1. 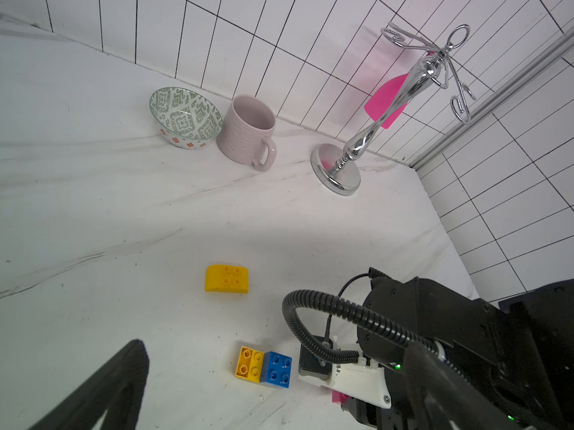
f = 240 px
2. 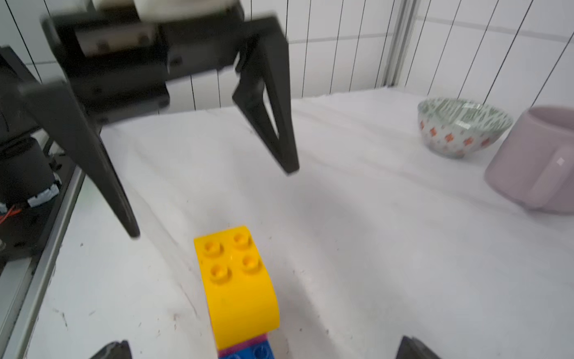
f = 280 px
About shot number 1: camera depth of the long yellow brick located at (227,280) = 334 mm.
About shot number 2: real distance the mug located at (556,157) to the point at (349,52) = 516 mm.
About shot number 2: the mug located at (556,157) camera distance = 303 mm.
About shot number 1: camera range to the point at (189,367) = 278 mm.
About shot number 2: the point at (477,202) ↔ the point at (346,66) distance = 485 mm.
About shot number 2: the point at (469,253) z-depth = 292 mm.
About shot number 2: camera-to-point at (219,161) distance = 407 mm.
